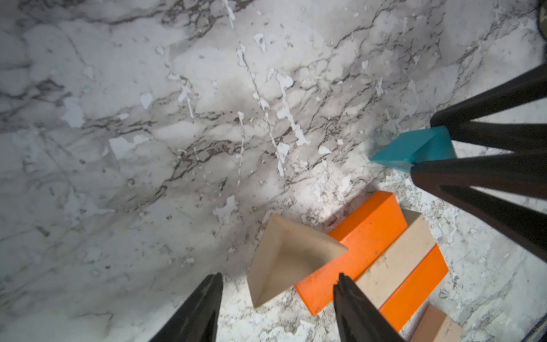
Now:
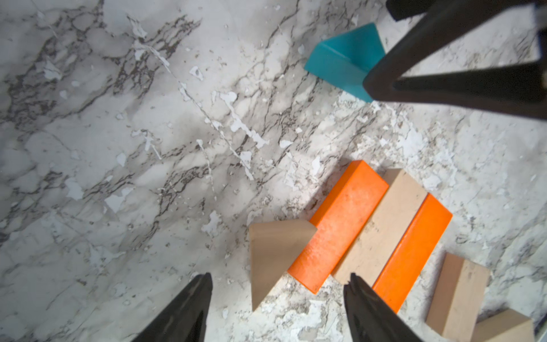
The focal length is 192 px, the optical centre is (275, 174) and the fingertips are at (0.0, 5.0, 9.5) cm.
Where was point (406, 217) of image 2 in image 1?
[413, 261]
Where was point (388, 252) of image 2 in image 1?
[389, 291]
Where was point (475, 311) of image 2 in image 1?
out of view
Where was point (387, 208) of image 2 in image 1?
[400, 247]
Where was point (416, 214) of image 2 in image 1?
[422, 261]
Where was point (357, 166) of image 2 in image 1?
[387, 197]
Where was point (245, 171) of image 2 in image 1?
[278, 164]
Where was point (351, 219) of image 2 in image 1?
[368, 247]
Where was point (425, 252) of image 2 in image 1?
[419, 299]
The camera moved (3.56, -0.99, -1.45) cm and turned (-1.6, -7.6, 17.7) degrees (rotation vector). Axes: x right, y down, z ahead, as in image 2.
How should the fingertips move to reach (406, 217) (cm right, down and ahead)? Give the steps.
Match in image 1: (413, 261)
Lens distortion: small
With the camera's turn undone = (413, 261) rotated by (1.6, 7.6, -17.7) degrees = (477, 210)
Parallax in x = 477 − 406 = 71 px
Pixels from centre = 477 − 275 = 202 px
Depth = (focal length × move right − pixels from centre × move ahead) ÷ parallax = (192 × 3.56 − 202 × (-1.45)) ÷ 71 = (683.52 − (-292.9)) ÷ 71 = 976.42 ÷ 71 = 13.8 cm
Right of the camera ≈ 9.4 cm
Down from the camera ≈ 2.9 cm
From the fingertips = (right, down, depth) − fingertips = (9.4, 2.9, 13.8) − (0.0, 5.0, 9.5) = (9.4, -2.1, 4.3) cm
If I closed now, would that point be between the fingertips? no
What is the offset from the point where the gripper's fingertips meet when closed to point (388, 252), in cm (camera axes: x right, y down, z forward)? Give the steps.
Match in image 1: (389, 291)
Lens distortion: small
With the camera's turn undone = (389, 291) rotated by (1.6, 7.6, -17.7) degrees = (458, 248)
Parallax in x = 458 − 388 = 70 px
Pixels from centre = 458 − 275 = 183 px
Depth = (focal length × move right − pixels from centre × move ahead) ÷ parallax = (192 × 3.56 − 183 × (-1.45)) ÷ 70 = (683.52 − (-265.35)) ÷ 70 = 948.87 ÷ 70 = 13.6 cm
Right of the camera ≈ 8.0 cm
Down from the camera ≈ 5.2 cm
From the fingertips = (right, down, depth) − fingertips = (8.0, 5.2, 13.6) − (0.0, 5.0, 9.5) = (8.0, 0.2, 4.1) cm
If I closed now, would that point be between the fingertips? no
